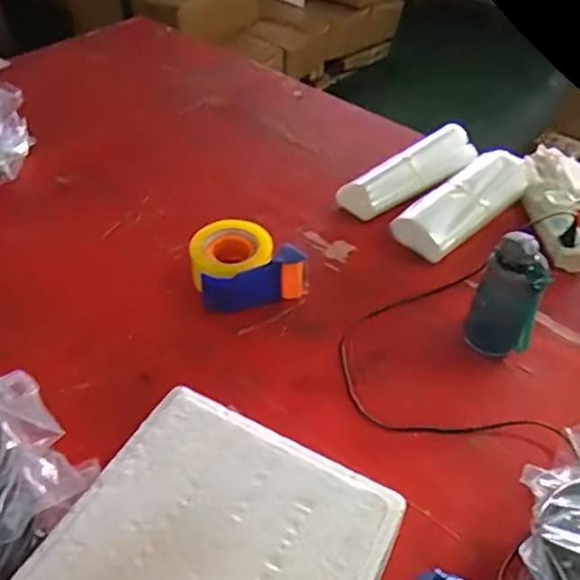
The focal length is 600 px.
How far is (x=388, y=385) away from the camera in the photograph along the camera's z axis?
0.72 m

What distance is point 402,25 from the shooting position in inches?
97.34

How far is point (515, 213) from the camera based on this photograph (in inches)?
37.60

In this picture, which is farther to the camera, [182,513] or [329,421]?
[329,421]

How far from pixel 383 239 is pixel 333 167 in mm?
216

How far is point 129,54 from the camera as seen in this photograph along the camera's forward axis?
1.24 meters

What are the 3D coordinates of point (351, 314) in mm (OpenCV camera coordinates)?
(85, 34, 829)

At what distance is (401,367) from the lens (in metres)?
0.73

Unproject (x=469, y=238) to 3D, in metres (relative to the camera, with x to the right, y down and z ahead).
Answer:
(0.270, -0.078, 0.902)

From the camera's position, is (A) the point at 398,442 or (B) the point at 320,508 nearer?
(B) the point at 320,508

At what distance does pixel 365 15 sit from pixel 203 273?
172.2 centimetres

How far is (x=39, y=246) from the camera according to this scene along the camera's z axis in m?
0.94

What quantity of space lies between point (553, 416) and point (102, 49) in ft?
3.37

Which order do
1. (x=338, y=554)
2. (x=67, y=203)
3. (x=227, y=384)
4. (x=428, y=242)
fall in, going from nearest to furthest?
1. (x=338, y=554)
2. (x=227, y=384)
3. (x=428, y=242)
4. (x=67, y=203)

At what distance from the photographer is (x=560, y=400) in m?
0.76

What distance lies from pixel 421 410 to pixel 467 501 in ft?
0.36

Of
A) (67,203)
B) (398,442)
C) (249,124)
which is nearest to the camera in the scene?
(398,442)

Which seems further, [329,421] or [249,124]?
[249,124]

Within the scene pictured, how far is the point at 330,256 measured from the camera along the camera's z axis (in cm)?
89.5

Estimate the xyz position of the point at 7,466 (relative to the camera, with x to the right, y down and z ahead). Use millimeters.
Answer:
(-253, 159, 539)

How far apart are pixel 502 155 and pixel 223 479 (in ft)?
2.30

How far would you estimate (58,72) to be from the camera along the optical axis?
39.01 inches

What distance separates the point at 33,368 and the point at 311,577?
16.10 inches
